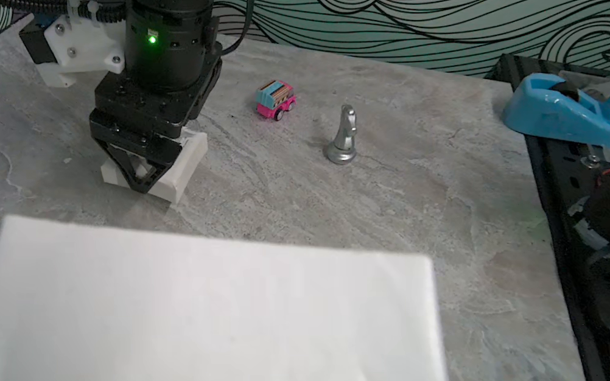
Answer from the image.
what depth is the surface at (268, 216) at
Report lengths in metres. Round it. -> 0.38 meters.
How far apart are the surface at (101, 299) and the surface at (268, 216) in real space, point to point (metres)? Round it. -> 0.32 meters.
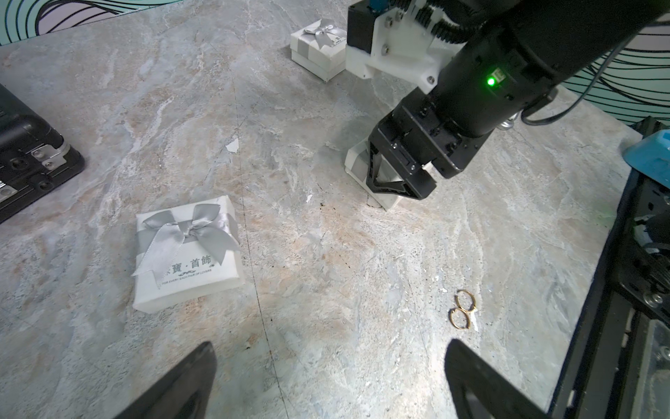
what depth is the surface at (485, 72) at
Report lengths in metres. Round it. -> 0.14 meters.
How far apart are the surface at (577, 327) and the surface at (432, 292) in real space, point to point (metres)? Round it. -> 0.16 meters.
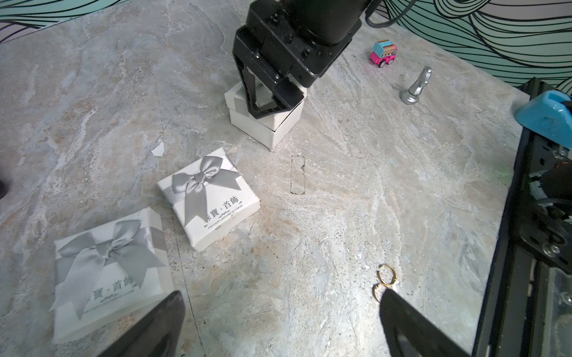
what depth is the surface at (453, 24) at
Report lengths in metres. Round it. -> 0.45 meters.
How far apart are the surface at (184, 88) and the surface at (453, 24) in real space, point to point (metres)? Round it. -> 0.59 meters.
